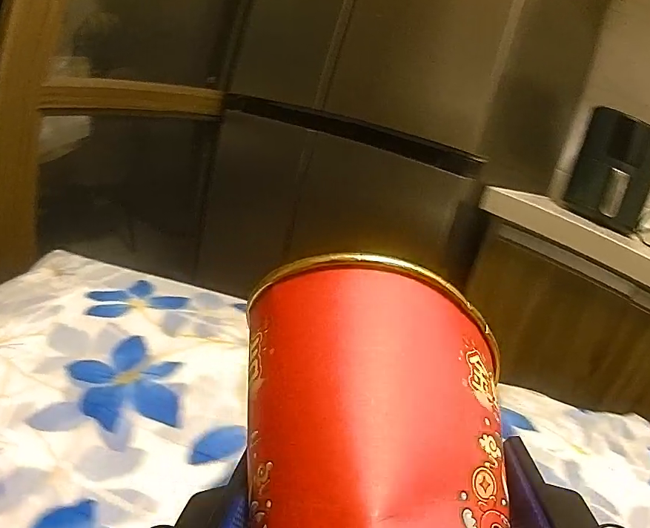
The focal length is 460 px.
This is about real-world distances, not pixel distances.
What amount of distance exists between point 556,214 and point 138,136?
39.83 inches

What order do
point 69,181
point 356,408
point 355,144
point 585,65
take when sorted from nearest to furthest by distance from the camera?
point 356,408 → point 355,144 → point 69,181 → point 585,65

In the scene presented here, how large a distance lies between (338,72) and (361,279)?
0.902 meters

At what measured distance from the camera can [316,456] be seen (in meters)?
0.082

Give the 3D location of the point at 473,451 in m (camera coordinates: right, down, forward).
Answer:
(0.030, 0.038, 0.085)

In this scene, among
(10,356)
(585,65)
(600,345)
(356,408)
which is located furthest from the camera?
(585,65)

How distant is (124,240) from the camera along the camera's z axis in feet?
3.977

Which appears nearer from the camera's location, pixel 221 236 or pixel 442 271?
pixel 442 271

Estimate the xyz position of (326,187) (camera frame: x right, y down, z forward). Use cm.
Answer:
(0.1, -16.0, 96.0)

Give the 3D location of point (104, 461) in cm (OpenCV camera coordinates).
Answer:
(-13.4, 10.9, 22.9)

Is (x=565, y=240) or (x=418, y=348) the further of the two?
(x=565, y=240)

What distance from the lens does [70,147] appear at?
968 millimetres

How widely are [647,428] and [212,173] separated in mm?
1136

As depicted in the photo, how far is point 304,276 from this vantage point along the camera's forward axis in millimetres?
109

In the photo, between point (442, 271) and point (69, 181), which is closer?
point (442, 271)

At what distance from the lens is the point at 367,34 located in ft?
2.802

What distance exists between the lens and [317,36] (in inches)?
36.78

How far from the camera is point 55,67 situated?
848mm

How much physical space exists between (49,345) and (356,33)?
0.819 m

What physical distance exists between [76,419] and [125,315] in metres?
0.150

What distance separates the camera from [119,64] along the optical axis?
39.31 inches

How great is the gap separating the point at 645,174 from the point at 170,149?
1.251 m

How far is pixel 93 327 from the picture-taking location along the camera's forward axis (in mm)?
358
